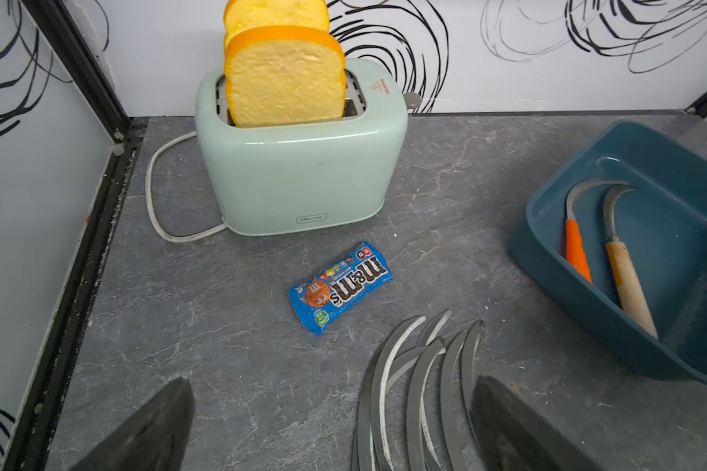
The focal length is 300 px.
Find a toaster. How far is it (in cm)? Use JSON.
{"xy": [302, 176], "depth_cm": 31.8}
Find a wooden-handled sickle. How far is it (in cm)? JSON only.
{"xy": [631, 295], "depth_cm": 38.1}
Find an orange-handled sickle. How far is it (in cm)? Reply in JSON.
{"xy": [592, 182], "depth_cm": 50.2}
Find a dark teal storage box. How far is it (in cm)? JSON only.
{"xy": [691, 223], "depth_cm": 47.7}
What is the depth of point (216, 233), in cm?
40.8
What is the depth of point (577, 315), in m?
0.369
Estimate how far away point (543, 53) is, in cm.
54.5
